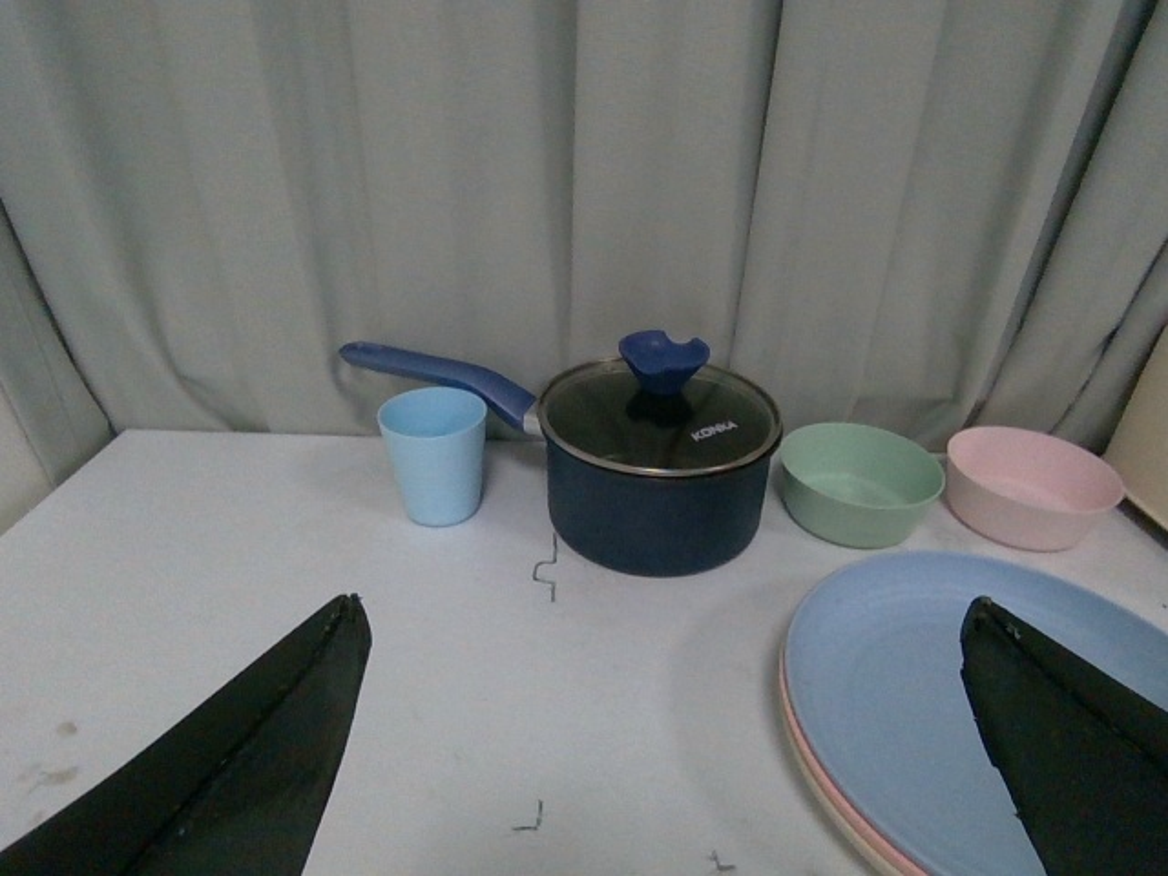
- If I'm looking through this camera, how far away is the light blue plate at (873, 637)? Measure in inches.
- The light blue plate at (873, 637) sits about 17.4 inches away.
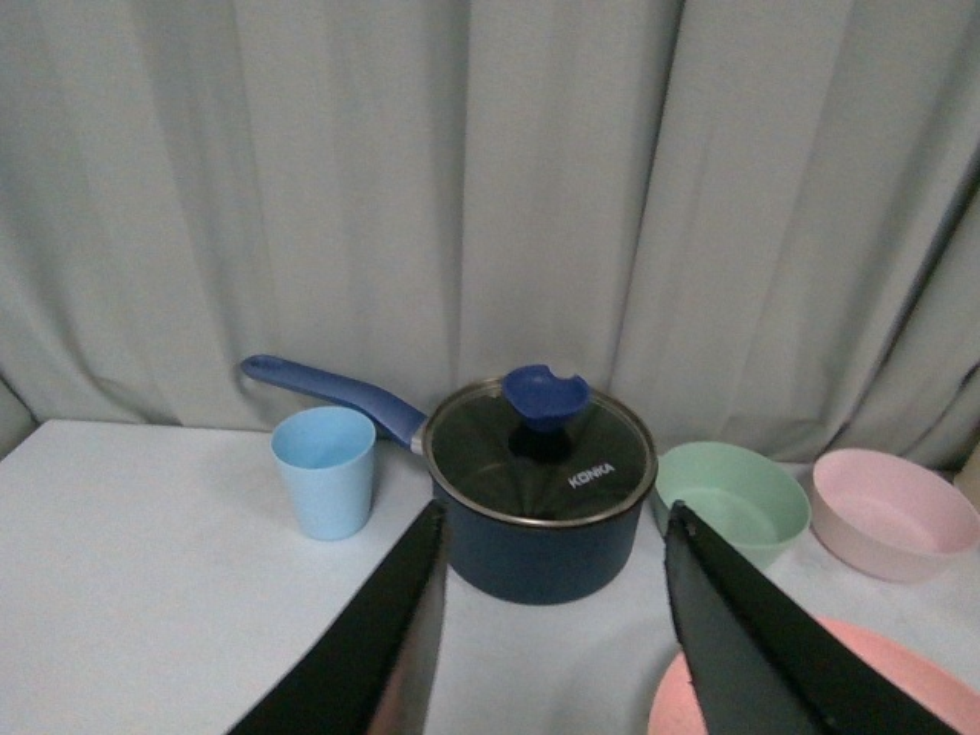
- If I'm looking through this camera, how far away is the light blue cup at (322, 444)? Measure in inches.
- The light blue cup at (322, 444) sits about 19.4 inches away.
